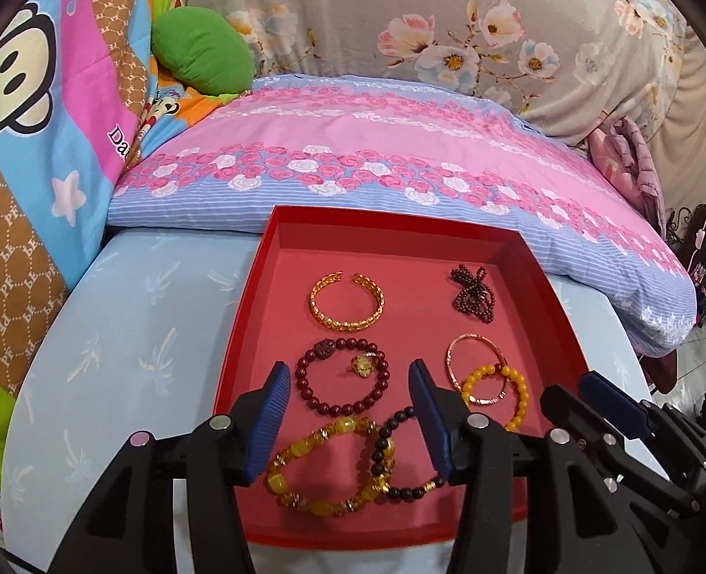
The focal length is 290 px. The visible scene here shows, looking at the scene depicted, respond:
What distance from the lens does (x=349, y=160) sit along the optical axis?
0.348 metres

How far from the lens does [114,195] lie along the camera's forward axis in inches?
10.39

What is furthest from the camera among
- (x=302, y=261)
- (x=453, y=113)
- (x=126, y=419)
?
(x=453, y=113)

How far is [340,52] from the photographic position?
2.337 feet

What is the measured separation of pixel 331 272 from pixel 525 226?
221 millimetres

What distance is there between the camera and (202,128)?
1.366 ft

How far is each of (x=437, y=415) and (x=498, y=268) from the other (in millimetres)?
253

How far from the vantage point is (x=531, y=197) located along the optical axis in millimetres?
368

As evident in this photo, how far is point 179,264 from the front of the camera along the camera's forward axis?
250mm

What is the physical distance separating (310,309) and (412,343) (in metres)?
0.085

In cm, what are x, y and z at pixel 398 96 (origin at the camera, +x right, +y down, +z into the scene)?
(13.4, -54.8, 69.2)

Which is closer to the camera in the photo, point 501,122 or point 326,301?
point 326,301

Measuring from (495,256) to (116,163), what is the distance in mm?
483

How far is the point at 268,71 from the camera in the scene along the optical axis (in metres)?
0.733

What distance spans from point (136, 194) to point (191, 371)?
0.807 feet

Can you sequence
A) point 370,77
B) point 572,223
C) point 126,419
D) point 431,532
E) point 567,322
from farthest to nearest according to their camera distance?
1. point 370,77
2. point 572,223
3. point 567,322
4. point 126,419
5. point 431,532

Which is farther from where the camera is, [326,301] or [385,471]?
[326,301]

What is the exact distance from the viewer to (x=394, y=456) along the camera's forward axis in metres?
0.156

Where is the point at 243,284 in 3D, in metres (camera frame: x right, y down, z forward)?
(-0.096, -0.002, 0.241)

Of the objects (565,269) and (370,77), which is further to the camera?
(370,77)

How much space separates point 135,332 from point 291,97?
631mm

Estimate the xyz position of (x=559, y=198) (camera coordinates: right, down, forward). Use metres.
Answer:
(0.360, -0.155, 0.392)

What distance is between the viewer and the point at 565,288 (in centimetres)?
28.1
